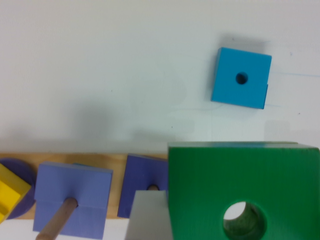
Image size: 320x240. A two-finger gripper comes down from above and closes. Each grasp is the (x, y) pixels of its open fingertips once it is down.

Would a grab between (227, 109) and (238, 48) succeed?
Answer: Yes

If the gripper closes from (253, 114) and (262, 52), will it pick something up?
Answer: Yes

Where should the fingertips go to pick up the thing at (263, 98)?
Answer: [[206, 74], [271, 85]]

